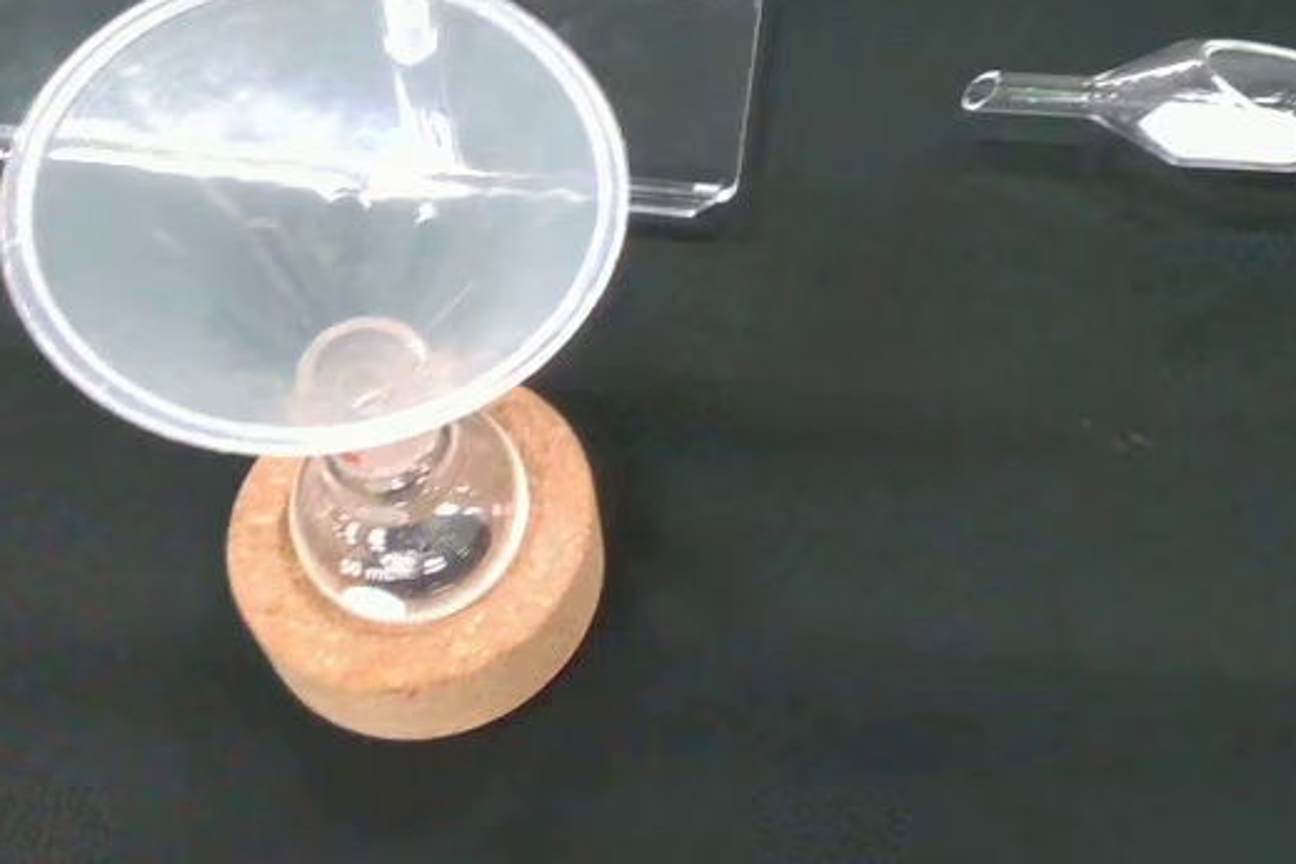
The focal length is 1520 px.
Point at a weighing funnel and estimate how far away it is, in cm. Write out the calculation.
Location: (1202, 111)
Edges: (1155, 155), (1160, 50)
Apparent span = √((1160 − 1155)² + (155 − 50)²) = 105 px
Physical span ≈ 3.0 cm
Distance = focal length × physical span / apparent span = 1520 × 3.0 / 105 = 43.4 cm
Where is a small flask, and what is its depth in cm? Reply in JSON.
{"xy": [405, 523], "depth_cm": 32.4}
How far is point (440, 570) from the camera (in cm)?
32.5
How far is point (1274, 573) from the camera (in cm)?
36.6
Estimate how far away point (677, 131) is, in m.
0.439
